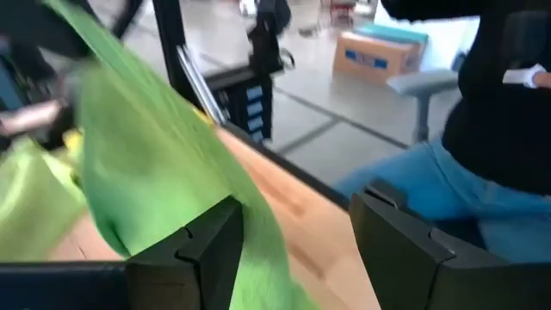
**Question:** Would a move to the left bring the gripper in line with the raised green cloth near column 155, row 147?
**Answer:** Yes

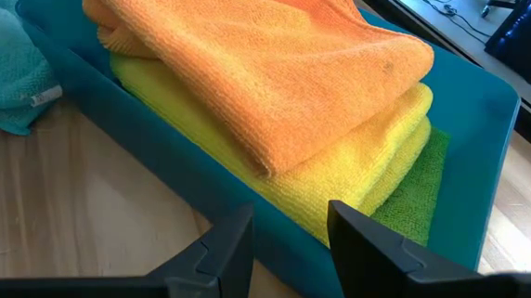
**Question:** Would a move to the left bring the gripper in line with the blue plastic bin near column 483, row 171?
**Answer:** No

